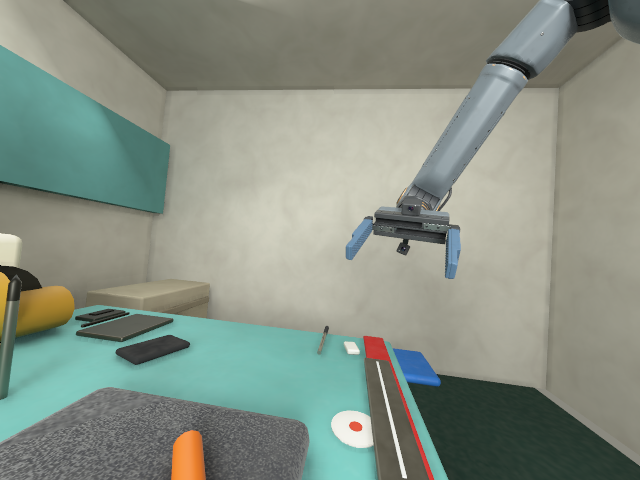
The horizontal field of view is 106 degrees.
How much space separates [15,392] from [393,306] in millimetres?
2511

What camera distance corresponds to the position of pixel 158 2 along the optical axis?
1897mm

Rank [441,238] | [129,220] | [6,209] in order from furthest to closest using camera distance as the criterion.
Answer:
[129,220] → [6,209] → [441,238]

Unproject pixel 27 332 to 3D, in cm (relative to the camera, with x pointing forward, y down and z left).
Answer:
(82.2, 31.4, 99.4)

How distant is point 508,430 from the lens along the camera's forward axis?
1717 millimetres

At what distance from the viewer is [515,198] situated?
2456 mm

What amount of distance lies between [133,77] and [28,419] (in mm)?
3281

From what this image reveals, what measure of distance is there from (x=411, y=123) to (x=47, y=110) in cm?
313.4

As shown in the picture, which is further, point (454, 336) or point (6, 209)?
point (454, 336)

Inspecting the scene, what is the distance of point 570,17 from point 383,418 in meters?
0.82

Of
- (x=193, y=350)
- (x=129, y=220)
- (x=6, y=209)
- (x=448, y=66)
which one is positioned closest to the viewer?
(x=193, y=350)

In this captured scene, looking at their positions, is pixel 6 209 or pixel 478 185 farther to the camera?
pixel 478 185

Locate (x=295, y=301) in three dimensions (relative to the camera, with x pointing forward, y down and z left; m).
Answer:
(2.695, 0.685, 0.273)

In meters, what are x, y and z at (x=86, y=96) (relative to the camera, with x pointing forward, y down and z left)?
(2.027, -1.203, 1.957)

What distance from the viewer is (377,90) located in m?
2.69

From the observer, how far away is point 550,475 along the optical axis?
1373mm

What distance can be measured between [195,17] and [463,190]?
2.90m

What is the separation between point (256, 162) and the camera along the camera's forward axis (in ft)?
9.30

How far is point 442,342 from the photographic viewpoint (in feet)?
8.13

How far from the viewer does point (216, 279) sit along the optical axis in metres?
2.83

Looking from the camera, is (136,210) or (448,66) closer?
(448,66)

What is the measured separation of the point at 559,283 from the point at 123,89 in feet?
15.44

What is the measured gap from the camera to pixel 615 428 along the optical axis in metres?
1.73
